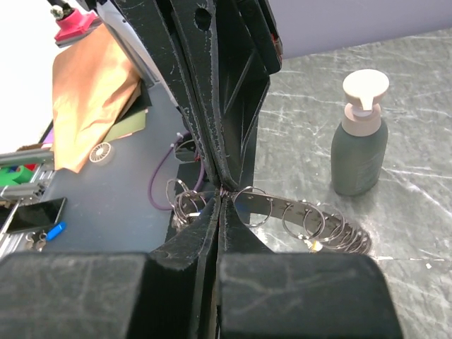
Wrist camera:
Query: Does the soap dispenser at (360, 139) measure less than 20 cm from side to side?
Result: Yes.
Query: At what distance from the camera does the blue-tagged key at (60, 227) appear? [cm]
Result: 60.2 cm.
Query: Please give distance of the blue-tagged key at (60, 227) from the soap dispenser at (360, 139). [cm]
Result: 61.7 cm.
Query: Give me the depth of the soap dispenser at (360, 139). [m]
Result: 0.353 m.
